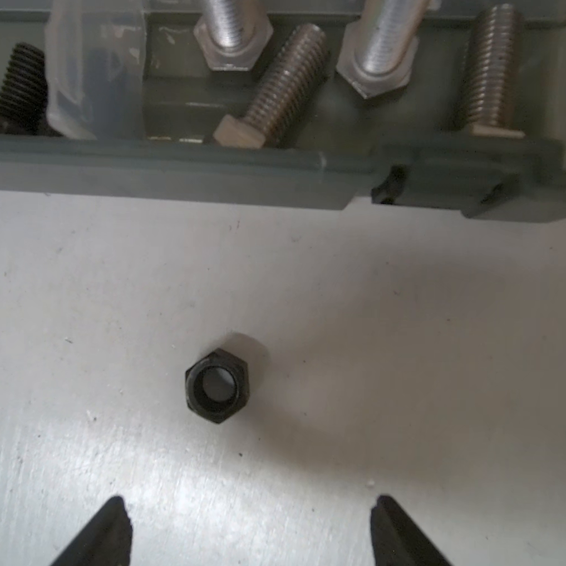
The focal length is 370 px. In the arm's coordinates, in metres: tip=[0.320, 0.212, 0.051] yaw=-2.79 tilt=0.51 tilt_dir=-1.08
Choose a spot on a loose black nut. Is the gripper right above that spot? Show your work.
Loose black nut: pixel (216, 389)
Going straight down, the gripper lands at: (254, 465)
Error right in the image ≈ -0.013 m
Error up in the image ≈ 0.026 m
Image right, in the arm's axes = (cos(yaw), sin(yaw)) = (cos(-2.79), sin(-2.79)) = (-0.939, -0.344)
Image up, in the arm's axes = (-sin(yaw), cos(yaw)) = (0.344, -0.939)
Move = error right × image right + error up × image up = -0.013 × (-0.939, -0.344) + 0.026 × (0.344, -0.939) = (0.021, -0.020) m
Goal = tip + move = (0.320, 0.212) + (0.021, -0.020) = (0.341, 0.192) m
Distance to move = √(0.021² + (-0.020)²) = 0.029 m
Lined up (within 0.02 m)? 0.029 ≥ 0.02, so no
